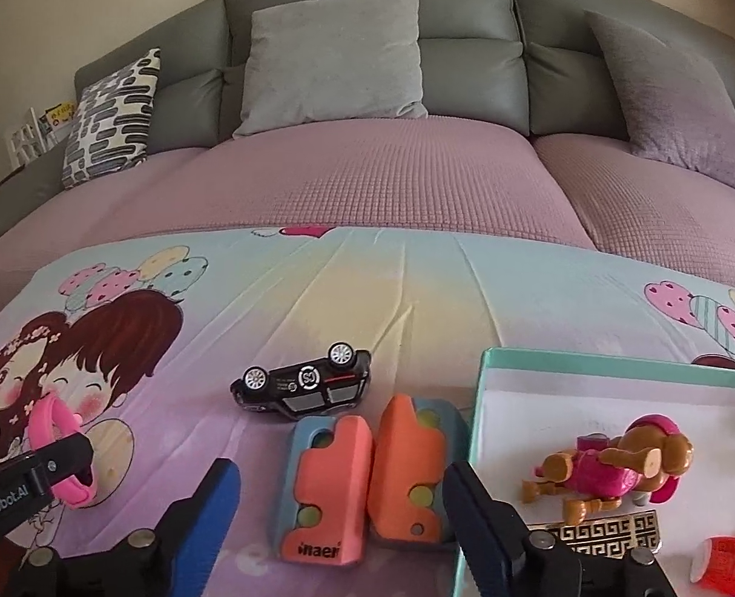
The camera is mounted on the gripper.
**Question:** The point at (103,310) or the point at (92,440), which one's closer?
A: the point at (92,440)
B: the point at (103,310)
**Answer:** A

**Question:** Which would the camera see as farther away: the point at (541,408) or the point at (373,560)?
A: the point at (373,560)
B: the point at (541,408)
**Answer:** B

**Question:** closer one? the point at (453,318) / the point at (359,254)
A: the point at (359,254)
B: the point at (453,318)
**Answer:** B

